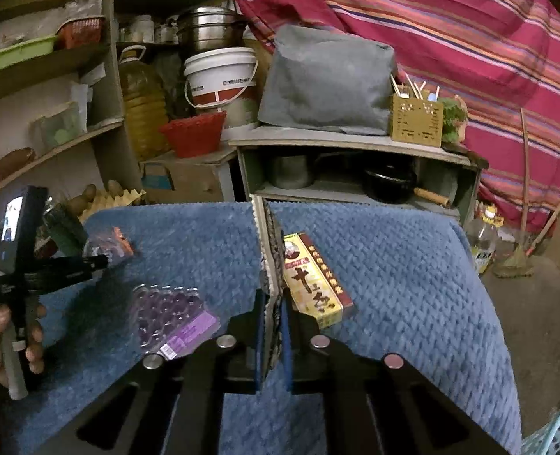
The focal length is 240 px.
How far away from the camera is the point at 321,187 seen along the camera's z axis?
2.682 ft

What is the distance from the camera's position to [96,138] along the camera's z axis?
681 mm

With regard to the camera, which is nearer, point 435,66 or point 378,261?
point 378,261

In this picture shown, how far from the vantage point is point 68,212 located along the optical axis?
0.25m

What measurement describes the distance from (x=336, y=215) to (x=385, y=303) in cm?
16.0

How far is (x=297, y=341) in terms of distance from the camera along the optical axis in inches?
2.94

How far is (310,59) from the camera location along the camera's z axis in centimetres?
58.1

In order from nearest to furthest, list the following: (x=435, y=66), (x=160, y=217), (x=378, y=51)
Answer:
(x=160, y=217) → (x=378, y=51) → (x=435, y=66)

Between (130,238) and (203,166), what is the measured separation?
1.134 ft

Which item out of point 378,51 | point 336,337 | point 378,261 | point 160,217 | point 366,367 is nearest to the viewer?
point 366,367

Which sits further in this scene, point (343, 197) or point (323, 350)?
point (343, 197)

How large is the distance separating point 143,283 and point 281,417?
22.3 cm

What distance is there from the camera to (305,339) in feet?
0.25

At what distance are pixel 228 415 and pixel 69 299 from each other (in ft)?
0.93

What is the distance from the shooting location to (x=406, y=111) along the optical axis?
1.753ft

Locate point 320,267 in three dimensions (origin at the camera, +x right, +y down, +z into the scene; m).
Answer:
(0.041, 0.040, 0.238)

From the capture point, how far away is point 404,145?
549 millimetres

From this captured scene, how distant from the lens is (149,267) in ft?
0.93

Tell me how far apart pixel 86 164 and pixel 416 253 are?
1069 mm

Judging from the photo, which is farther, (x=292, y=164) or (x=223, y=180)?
(x=292, y=164)

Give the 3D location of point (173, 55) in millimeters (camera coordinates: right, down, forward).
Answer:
(-465, -773, 785)

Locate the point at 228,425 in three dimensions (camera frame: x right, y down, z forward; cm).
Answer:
(-3.6, 14.4, 12.8)

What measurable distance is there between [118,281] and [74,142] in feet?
1.69
